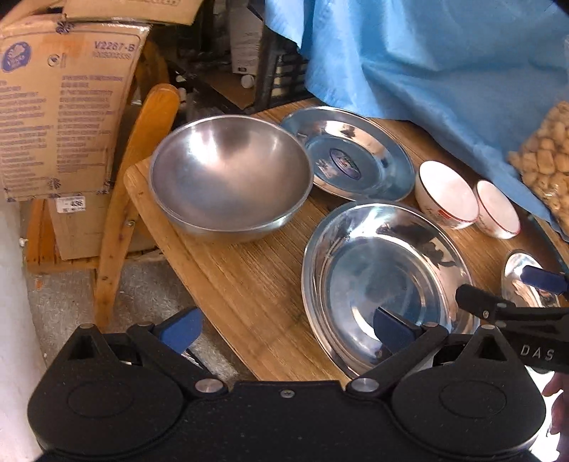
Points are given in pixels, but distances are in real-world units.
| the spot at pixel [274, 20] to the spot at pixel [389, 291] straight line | 29.1 cm |
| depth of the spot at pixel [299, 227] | 23.2 cm |
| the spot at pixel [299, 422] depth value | 4.8 cm |
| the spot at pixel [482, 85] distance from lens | 26.6 cm |
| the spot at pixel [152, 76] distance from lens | 38.0 cm |
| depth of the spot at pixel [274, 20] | 20.2 cm |
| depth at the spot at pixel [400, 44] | 27.4 cm |
